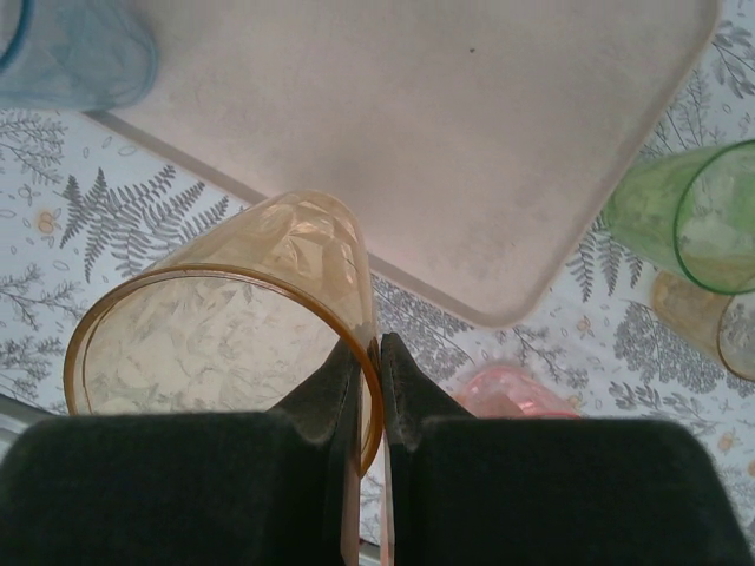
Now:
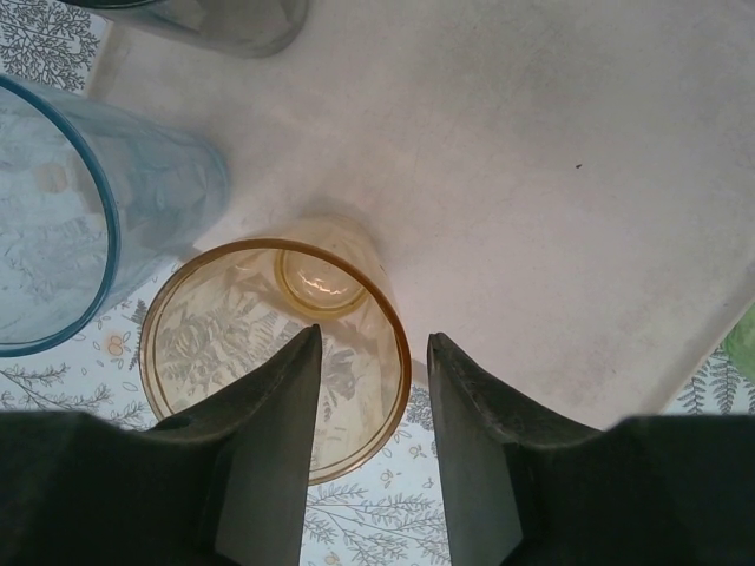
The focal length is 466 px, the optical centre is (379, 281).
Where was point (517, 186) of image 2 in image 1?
[419, 68]
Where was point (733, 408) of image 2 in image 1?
[618, 282]
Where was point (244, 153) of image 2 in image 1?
[171, 30]
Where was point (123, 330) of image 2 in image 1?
[53, 207]
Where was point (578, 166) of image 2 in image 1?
[472, 51]
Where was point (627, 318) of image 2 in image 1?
[521, 194]
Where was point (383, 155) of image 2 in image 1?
[300, 35]
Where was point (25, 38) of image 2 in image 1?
out of view
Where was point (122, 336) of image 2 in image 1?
[52, 213]
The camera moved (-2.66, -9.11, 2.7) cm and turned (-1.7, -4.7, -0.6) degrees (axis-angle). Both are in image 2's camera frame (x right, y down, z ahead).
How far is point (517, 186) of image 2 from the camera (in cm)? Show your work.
Match in image 1: (419, 68)
Lens distortion: small
Without the rotation = (419, 68) rotated by (1.7, 4.7, 0.6) degrees = (461, 49)
Parallax in y = 49 − 186 = -137 px
Pixels from centre = 49 − 281 = -232 px
Depth = (focal length × move down − pixels from centre × move ahead) ÷ parallax = (466 × (-9.11) − (-232) × 2.7) ÷ (-137) = (-4245.26 − (-626.4)) ÷ (-137) = -3618.86 ÷ (-137) = 26.4 cm
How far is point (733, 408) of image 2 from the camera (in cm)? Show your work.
Match in image 1: (618, 282)
Lens distortion: small
Without the rotation = (618, 282) rotated by (1.7, 4.7, 0.6) degrees = (669, 271)
Parallax in y = 271 − 408 = -137 px
Pixels from centre = 271 − 281 = -10 px
Depth = (focal length × move down − pixels from centre × move ahead) ÷ parallax = (466 × (-9.11) − (-10) × 2.7) ÷ (-137) = (-4245.26 − (-27)) ÷ (-137) = -4218.26 ÷ (-137) = 30.8 cm
